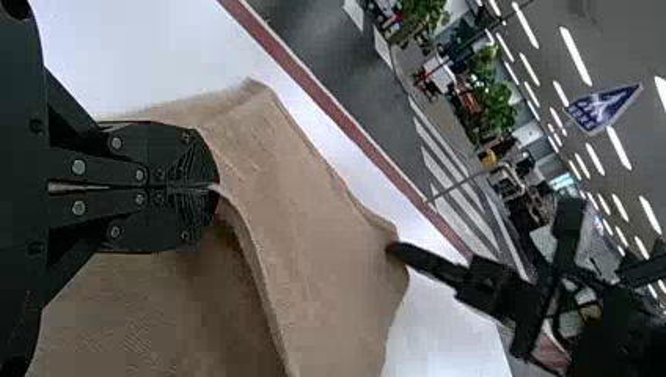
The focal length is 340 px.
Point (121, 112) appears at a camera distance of 11.1 inches.
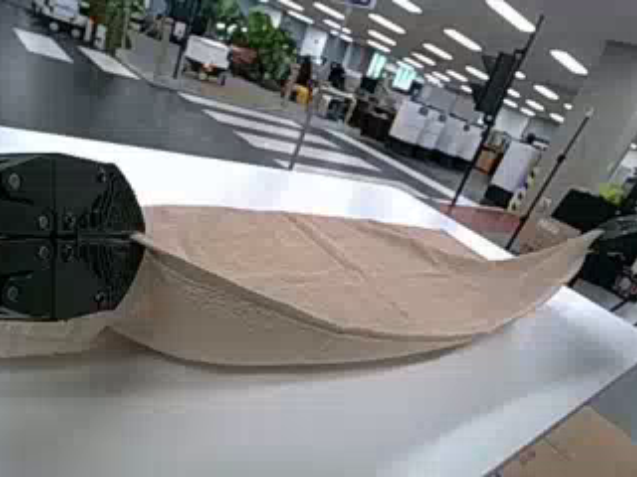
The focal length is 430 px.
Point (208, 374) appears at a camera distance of 11.8 inches.
